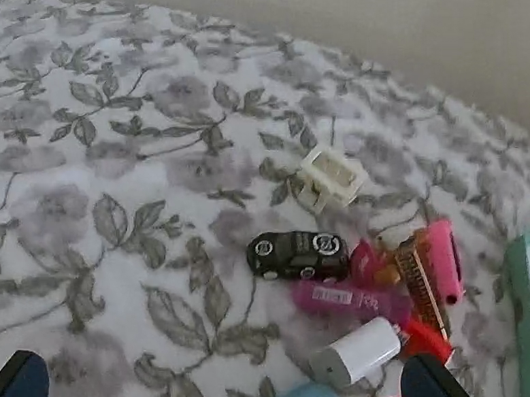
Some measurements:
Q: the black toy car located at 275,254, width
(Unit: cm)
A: 3.2
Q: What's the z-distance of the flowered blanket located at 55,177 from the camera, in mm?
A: 332
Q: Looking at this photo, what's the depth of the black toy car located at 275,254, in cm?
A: 28.9
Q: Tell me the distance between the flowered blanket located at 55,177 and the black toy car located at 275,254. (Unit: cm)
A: 19.3
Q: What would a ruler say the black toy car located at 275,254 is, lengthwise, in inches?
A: 2.8
